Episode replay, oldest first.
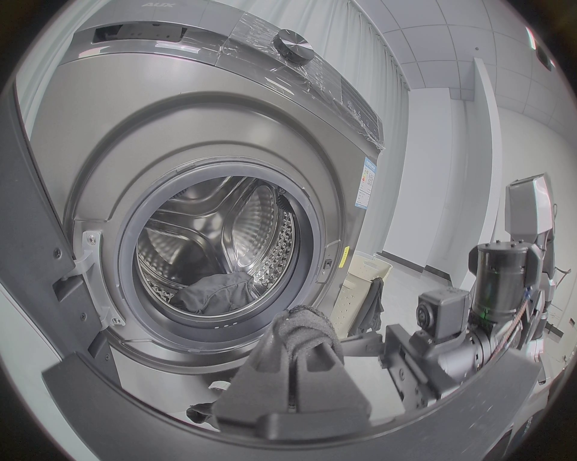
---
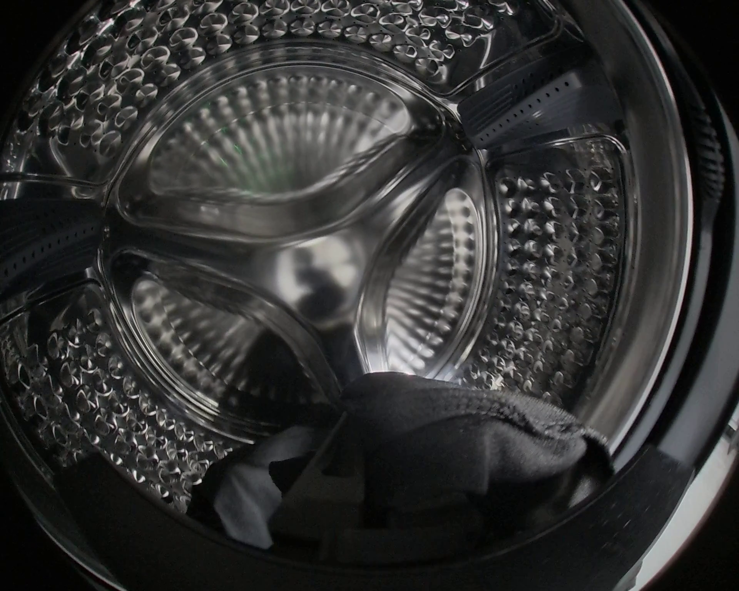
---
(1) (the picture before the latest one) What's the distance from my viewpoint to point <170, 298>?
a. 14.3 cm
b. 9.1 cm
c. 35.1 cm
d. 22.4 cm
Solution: c. 35.1 cm
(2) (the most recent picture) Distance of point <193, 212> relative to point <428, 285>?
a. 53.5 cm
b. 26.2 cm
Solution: b. 26.2 cm
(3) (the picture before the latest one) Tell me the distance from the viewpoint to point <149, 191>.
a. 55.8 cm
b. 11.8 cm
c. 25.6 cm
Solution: b. 11.8 cm
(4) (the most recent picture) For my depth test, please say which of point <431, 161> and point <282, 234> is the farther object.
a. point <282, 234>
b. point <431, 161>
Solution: b. point <431, 161>
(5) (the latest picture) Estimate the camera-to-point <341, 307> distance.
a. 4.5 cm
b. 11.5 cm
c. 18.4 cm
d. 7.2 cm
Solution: c. 18.4 cm
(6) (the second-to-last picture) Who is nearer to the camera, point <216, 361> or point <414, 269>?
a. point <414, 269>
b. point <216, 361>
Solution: b. point <216, 361>
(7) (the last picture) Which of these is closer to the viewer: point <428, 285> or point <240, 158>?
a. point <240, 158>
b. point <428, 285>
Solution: a. point <240, 158>
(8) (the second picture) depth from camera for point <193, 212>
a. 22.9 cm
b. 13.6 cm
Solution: b. 13.6 cm
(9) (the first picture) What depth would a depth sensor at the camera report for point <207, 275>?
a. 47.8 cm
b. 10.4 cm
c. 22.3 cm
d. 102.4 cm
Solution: a. 47.8 cm
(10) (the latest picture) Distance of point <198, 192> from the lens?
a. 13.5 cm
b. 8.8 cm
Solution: a. 13.5 cm
